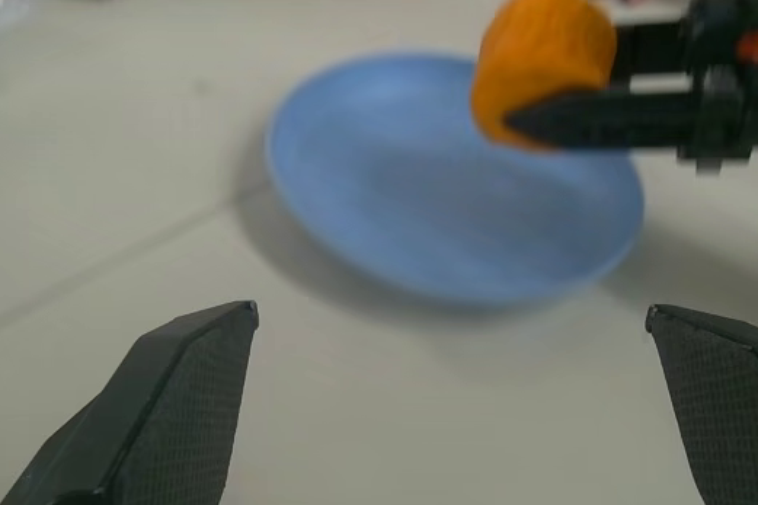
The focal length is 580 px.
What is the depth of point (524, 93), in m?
0.220
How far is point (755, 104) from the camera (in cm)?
19.2
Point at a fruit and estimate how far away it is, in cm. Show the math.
Position in the image: (544, 50)
Opposite edges: (480, 128), (592, 2)
Size in pixels = √((592 − 480)² + (128 − 2)²) = 169 px
Physical size ≈ 6.4 cm
Depth = focal length × physical size / size in pixels = 580 × 6.4 / 169 = 22.0 cm
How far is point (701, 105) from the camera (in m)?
0.198
